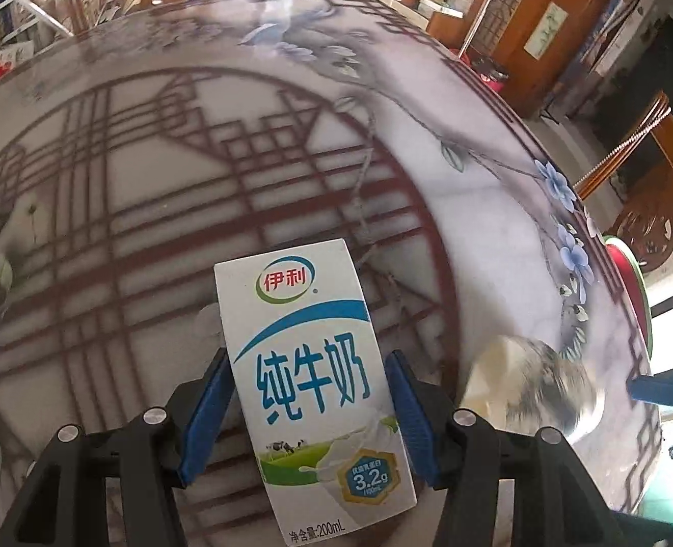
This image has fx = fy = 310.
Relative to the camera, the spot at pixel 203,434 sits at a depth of 2.9 inches.
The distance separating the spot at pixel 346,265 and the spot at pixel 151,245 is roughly 4.5 inches.
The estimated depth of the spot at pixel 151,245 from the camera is 6.0 inches.
